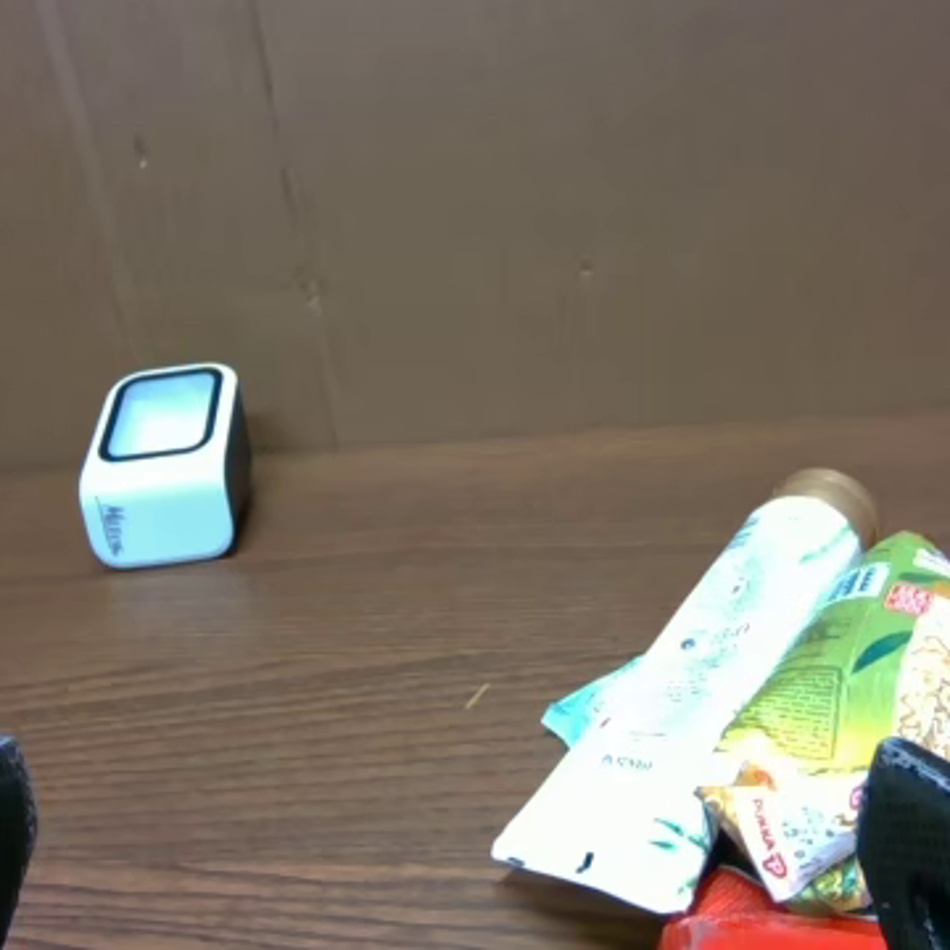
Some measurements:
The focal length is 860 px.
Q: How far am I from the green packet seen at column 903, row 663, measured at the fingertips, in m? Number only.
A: 0.209
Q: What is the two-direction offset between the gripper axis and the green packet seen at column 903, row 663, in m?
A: right: 0.136 / down: 0.085
